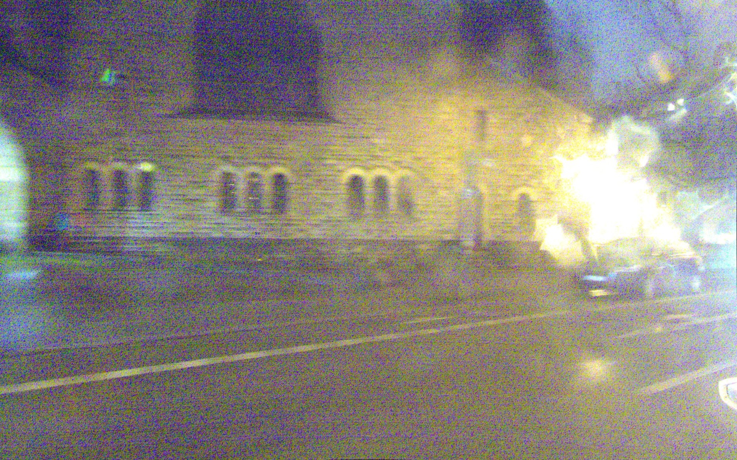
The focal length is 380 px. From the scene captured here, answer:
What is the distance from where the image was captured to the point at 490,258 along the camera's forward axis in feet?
51.5

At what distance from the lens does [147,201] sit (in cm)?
1559

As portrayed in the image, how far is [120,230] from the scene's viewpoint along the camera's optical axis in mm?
15220

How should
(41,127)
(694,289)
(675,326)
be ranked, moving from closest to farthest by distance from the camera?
1. (675,326)
2. (694,289)
3. (41,127)

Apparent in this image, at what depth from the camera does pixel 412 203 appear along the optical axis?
1634 centimetres

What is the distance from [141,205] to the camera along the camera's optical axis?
1532 centimetres

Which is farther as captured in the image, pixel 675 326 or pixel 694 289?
pixel 694 289

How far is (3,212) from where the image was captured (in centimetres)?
1326

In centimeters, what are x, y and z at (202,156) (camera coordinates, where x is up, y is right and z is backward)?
(300, -691, -1546)

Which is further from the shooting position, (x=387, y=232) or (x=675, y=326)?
(x=387, y=232)

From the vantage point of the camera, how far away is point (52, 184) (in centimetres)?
1459

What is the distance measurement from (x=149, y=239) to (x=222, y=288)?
792 cm

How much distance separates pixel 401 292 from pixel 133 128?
13005 millimetres

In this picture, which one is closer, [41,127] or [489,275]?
[489,275]

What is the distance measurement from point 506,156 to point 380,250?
24.4ft

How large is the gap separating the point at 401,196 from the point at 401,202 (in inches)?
10.2

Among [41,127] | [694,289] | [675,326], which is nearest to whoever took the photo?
[675,326]

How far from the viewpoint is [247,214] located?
51.1 ft

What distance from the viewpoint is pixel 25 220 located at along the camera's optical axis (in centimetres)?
1343

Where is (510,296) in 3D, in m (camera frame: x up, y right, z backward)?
(-1.51, 3.43, -9.30)

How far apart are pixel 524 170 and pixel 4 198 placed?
2059cm

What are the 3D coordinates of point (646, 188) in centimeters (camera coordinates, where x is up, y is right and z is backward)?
(512, 3346, -4584)

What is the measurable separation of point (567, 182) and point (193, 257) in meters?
17.0
